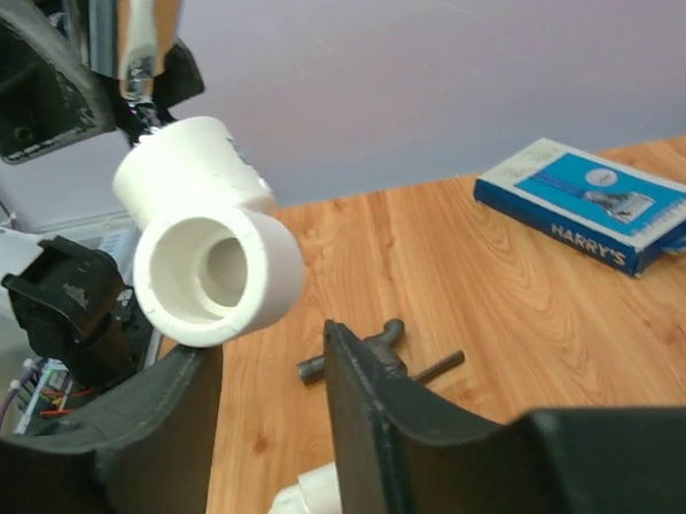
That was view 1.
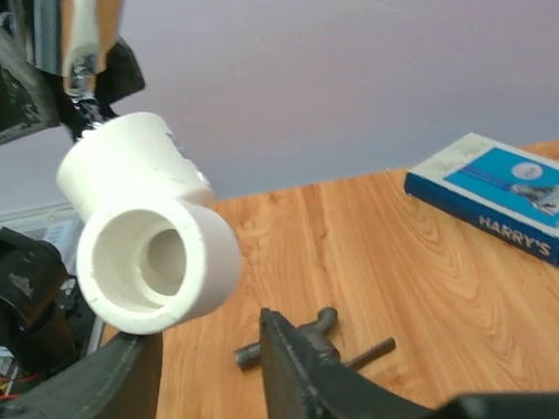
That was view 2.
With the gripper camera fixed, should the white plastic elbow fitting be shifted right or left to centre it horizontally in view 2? right
